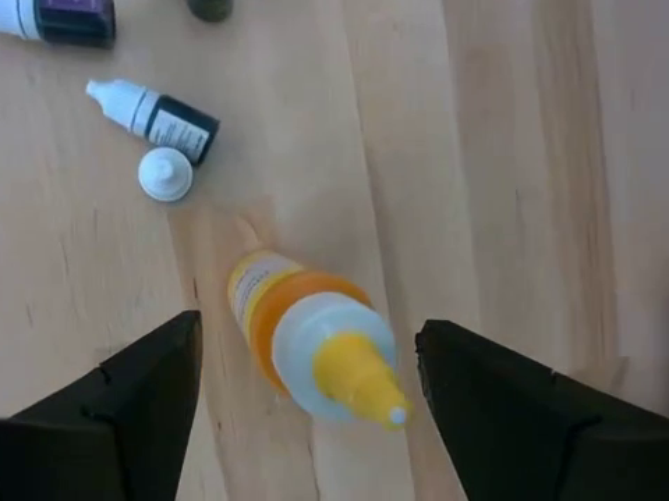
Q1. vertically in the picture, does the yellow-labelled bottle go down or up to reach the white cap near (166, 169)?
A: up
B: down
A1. A

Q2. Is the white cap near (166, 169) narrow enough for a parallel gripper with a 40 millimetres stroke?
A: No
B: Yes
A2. B

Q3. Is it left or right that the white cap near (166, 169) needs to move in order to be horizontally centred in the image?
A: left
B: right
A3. B

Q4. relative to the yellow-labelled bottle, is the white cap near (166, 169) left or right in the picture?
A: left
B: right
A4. A

